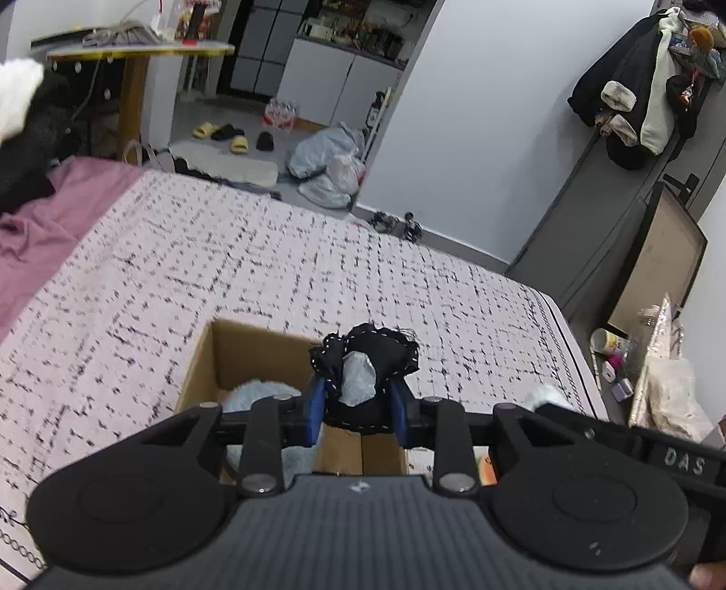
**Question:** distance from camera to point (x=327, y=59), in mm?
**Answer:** 2026 millimeters or so.

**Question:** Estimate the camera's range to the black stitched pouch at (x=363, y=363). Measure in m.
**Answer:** It's 0.146 meters away.

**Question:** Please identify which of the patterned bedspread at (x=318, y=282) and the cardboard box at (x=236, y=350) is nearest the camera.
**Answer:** The cardboard box, I think.

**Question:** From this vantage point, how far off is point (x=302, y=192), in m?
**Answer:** 1.582 meters, roughly.

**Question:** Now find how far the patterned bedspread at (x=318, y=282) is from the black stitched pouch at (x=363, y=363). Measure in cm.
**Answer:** About 34.3 centimeters apart.

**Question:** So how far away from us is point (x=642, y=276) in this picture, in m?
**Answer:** It's 0.637 meters away.

